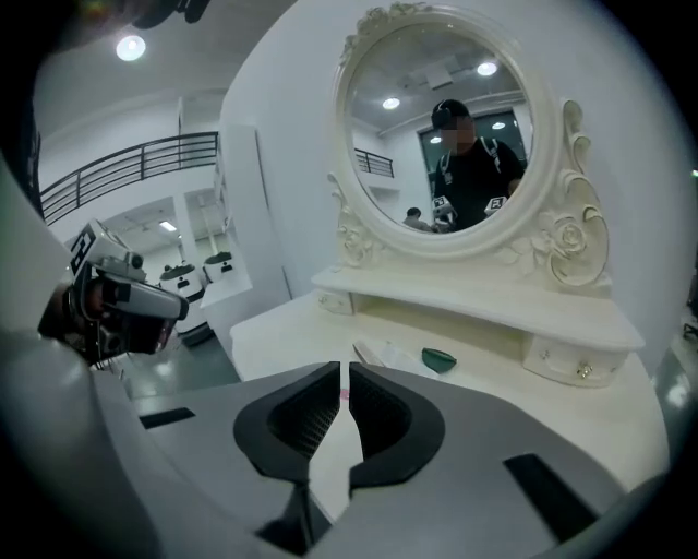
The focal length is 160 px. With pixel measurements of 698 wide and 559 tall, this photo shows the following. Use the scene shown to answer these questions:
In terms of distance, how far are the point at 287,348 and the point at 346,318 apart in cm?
17.2

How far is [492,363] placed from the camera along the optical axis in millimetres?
201

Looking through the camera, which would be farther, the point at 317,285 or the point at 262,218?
the point at 262,218

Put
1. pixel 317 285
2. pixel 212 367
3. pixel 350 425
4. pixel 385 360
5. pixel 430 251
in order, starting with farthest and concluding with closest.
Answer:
pixel 212 367, pixel 317 285, pixel 430 251, pixel 385 360, pixel 350 425

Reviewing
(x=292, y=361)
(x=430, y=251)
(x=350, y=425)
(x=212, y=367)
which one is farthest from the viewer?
(x=212, y=367)

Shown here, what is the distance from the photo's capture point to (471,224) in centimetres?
27.9

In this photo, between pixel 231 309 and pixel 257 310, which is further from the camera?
pixel 257 310

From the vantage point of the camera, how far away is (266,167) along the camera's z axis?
0.879 meters

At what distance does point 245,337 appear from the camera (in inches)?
16.32

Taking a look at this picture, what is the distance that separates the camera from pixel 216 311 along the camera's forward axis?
0.869 meters

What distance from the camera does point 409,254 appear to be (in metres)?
0.383

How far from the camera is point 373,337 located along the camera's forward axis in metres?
0.343

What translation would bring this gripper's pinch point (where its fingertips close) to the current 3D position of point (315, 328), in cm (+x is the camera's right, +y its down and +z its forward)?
(-7.4, 7.0, 31.5)

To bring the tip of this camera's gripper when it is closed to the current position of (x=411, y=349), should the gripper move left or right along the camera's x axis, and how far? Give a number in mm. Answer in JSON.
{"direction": "right", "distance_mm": 129}

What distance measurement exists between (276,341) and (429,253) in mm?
421

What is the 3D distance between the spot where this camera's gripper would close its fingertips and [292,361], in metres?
0.249

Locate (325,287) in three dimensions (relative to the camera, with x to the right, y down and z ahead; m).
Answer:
(-0.061, 0.018, 0.474)

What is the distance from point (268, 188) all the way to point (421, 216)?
1.007 metres

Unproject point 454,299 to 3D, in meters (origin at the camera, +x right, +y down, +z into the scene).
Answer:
(0.183, 0.031, 0.250)

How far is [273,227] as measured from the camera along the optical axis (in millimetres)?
1055

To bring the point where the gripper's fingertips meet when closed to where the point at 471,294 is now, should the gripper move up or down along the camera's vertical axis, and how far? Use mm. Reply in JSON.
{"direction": "up", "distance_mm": 30}

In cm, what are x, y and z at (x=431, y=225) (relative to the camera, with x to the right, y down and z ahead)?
(19.7, -13.0, 34.8)

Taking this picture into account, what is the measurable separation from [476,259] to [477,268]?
0.018 metres

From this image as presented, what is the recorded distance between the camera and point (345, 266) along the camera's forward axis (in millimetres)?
571

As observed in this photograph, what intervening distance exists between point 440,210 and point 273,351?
49.7 centimetres

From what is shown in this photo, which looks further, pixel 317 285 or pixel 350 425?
pixel 317 285

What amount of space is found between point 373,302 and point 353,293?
0.088 meters
